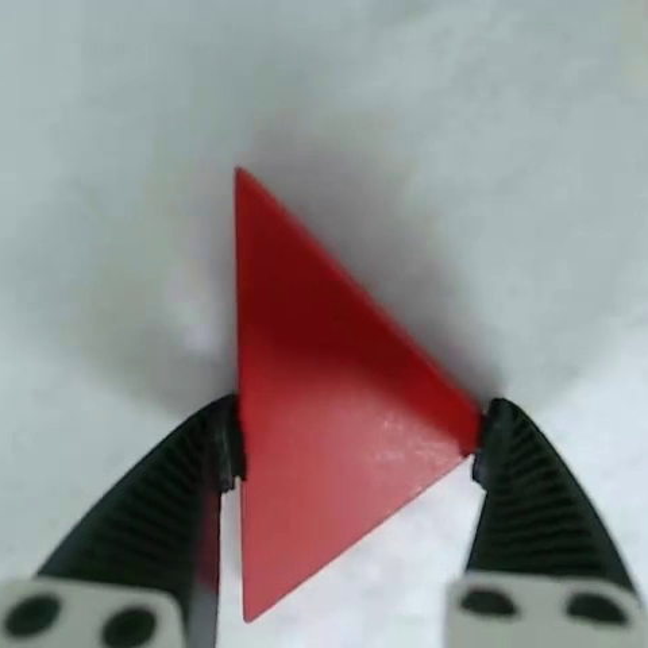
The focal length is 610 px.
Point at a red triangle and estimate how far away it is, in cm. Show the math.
Position in the image: (353, 421)
Opposite edges: (240, 395), (459, 391)
Size in the image = sqrt((459 - 240)^2 + (395 - 391)^2) = 219 px
Physical size: about 4.3 cm
Depth = focal length * physical size / size in the image = 610 * 4.3 / 219 = 12.0 cm
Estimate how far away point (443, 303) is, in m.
0.119
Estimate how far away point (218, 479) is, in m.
0.111
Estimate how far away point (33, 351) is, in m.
0.122
